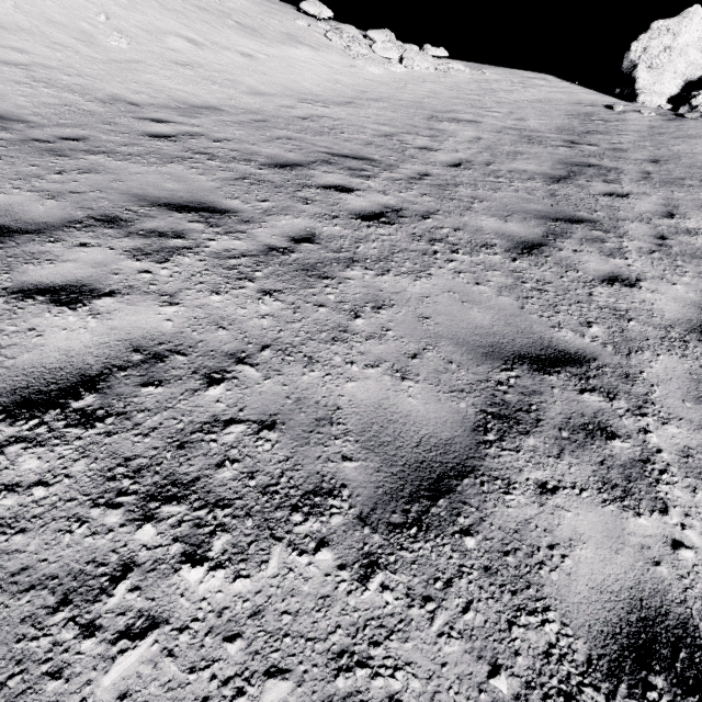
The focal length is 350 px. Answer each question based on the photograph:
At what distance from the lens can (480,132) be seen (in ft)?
33.6

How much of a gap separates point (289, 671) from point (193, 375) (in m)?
1.65

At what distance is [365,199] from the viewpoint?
543 cm

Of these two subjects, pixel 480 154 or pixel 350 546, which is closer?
pixel 350 546

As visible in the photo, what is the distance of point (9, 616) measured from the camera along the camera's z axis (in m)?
1.31

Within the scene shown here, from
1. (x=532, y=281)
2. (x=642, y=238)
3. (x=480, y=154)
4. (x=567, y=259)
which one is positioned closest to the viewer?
(x=532, y=281)

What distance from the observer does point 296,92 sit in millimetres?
10797

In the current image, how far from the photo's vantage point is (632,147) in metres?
10.2

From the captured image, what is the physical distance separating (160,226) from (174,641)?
3.61m

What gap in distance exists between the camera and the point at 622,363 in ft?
10.2

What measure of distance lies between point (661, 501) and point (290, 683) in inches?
88.4

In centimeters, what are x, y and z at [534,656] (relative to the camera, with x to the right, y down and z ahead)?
(76, 126, 144)

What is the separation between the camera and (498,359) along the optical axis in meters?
2.90

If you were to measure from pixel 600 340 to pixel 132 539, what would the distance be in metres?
3.90

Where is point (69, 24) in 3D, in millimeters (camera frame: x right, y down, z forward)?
(-7295, -8462, 9102)

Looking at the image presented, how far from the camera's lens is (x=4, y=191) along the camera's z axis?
3.62 metres

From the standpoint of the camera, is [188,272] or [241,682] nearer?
[241,682]

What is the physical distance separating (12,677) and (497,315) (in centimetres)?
371

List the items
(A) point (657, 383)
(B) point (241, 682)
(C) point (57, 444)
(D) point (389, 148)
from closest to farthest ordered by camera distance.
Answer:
(B) point (241, 682)
(C) point (57, 444)
(A) point (657, 383)
(D) point (389, 148)

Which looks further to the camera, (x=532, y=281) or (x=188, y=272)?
(x=532, y=281)

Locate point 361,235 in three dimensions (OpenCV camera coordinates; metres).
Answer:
(0.13, -1.46, 4.44)

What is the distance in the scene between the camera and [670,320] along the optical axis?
3832 millimetres

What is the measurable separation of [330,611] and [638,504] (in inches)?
73.8
